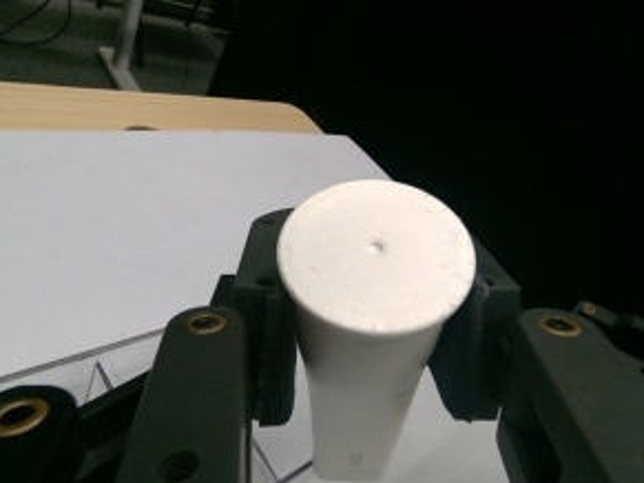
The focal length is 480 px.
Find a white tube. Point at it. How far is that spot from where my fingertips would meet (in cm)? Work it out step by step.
Where the fingertips would meet: pixel (364, 257), depth: about 11.2 cm
White tube: pixel (372, 315), depth: about 7.9 cm
Forward = object depth - fingertip depth = 7.9 - 11.2 = -3.3 cm
Right of the fingertips: about -0.1 cm
Down from the fingertips: about 0.9 cm
Straight-line distance = sqrt(forward^2 + right^2 + down^2) = sqrt((-3.3)^2 + (-0.1)^2 + 0.9^2) = 3.4 cm
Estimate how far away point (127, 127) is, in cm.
44.2
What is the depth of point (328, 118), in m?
1.173
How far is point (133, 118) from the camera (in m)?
0.456
